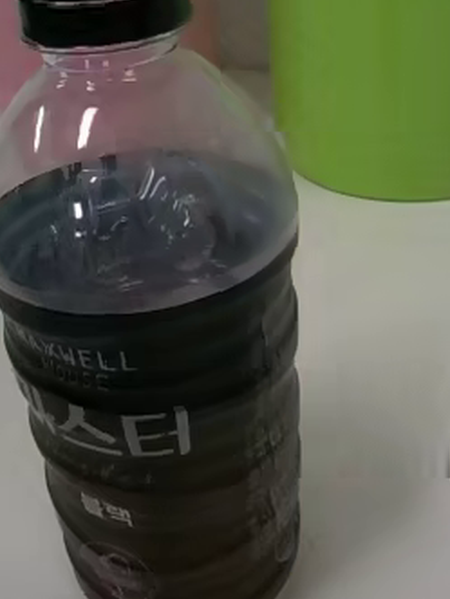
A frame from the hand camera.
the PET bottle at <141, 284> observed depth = 13 cm
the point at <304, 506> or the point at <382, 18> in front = the point at <304, 506>
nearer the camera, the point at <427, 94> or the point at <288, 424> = the point at <288, 424>
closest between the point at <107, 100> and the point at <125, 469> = the point at <107, 100>
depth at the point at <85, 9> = 11 cm
